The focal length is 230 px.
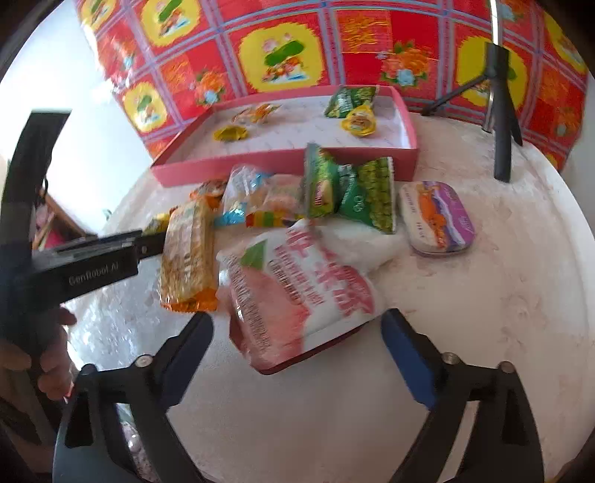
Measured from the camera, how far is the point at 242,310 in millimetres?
100

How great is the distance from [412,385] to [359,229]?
4.19 inches

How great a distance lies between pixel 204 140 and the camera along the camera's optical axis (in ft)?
0.934

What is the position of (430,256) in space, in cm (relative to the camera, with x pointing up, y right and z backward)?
(-0.5, 8.5, -13.0)

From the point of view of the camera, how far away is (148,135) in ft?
1.211

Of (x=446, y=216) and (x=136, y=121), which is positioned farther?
(x=136, y=121)

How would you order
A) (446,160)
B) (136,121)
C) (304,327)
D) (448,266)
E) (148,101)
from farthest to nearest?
(136,121), (148,101), (446,160), (448,266), (304,327)

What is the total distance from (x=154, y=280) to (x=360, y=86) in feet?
1.059

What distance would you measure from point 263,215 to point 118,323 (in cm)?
16.1

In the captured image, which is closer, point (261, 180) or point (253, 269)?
point (253, 269)

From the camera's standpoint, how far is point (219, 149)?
0.842 ft

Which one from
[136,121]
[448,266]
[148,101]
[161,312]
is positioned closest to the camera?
[448,266]

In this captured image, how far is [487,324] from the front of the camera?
0.097m

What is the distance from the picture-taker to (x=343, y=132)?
22.6 cm

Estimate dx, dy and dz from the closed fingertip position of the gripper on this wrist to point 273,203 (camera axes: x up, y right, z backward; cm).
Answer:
(6.8, -1.9, -2.6)

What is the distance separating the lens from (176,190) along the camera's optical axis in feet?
0.751

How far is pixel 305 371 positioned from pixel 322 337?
1.32 inches

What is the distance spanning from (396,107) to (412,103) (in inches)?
2.06

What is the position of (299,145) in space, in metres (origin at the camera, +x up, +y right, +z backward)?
(0.109, 0.001, -0.224)

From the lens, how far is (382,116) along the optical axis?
0.234m

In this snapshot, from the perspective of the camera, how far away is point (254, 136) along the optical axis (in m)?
0.256

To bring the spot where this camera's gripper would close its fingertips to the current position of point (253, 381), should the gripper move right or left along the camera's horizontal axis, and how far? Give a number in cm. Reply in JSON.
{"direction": "left", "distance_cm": 2.6}

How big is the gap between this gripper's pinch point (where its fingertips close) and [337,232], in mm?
59

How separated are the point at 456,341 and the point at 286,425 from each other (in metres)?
0.104

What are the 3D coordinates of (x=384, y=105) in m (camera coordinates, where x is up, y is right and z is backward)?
(0.194, 0.116, -0.249)

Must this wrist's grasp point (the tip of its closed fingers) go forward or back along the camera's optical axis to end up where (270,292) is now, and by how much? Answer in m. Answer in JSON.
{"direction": "back", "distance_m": 0.026}

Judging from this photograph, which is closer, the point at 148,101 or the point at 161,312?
the point at 161,312
